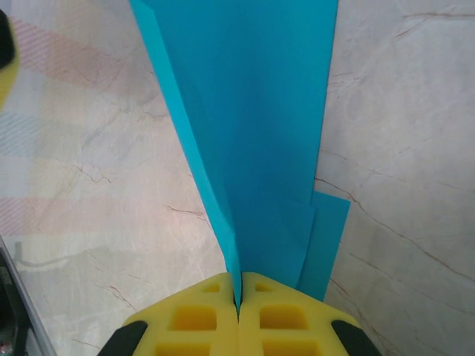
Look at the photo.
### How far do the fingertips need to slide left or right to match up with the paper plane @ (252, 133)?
right: 0.5 cm

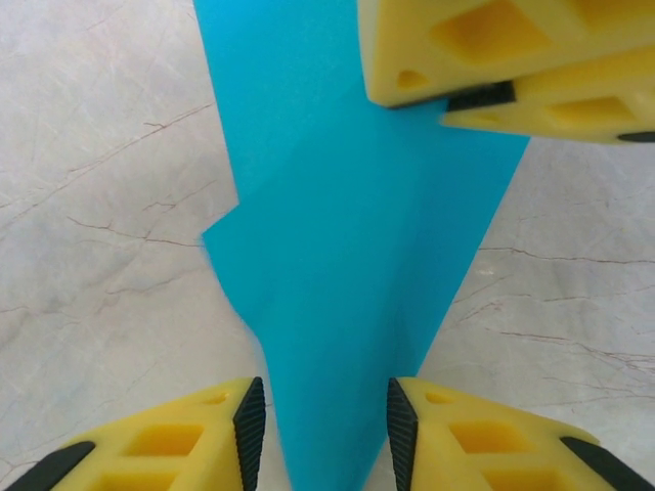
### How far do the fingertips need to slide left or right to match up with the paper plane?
right: 0.7 cm

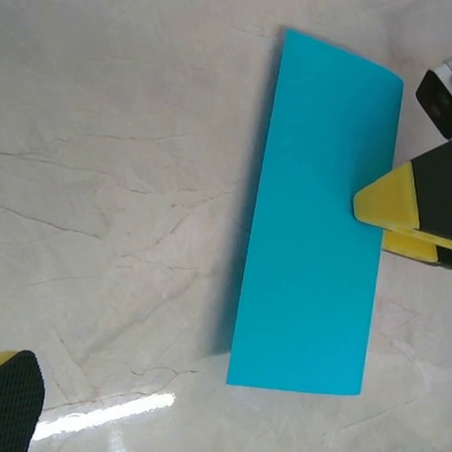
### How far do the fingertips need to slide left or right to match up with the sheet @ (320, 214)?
right: 3.9 cm

